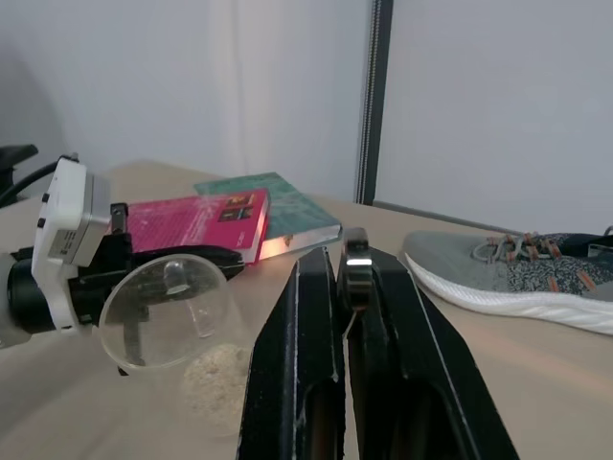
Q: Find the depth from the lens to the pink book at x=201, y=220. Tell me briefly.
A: Depth: 19.9 in.
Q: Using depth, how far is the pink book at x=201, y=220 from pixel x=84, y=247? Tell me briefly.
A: It comes to 11.5 in.
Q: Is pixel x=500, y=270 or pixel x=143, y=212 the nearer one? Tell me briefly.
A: Pretty sure it's pixel x=500, y=270.
